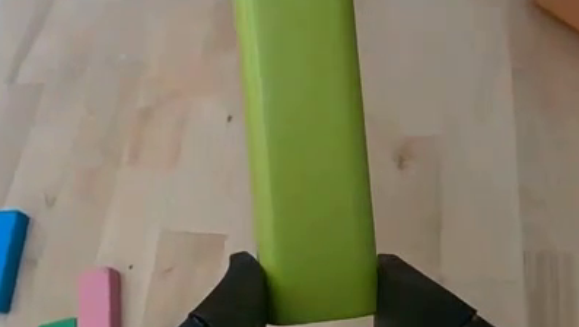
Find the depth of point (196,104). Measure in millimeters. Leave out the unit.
377

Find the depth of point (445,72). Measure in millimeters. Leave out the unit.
355

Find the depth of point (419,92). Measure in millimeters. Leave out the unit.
351

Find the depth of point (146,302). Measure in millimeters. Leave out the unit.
308

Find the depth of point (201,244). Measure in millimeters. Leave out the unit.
321

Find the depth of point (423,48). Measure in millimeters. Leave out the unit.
368

